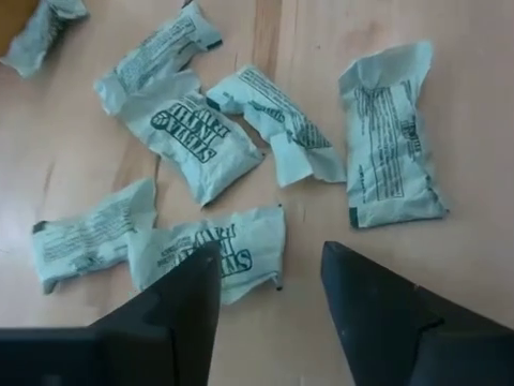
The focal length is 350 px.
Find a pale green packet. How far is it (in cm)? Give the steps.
Position in the image: (394, 194)
Edges: (383, 51), (399, 221)
Span in the image = √((399 - 383)² + (221 - 51)²) = 171 px
Actual span ≈ 5.4 cm
Distance = focal length × actual span / span in the image = 350 × 5.4 / 171 = 11.1 cm
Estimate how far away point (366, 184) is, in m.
0.11
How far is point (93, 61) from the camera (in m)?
0.16
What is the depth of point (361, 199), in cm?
10.8
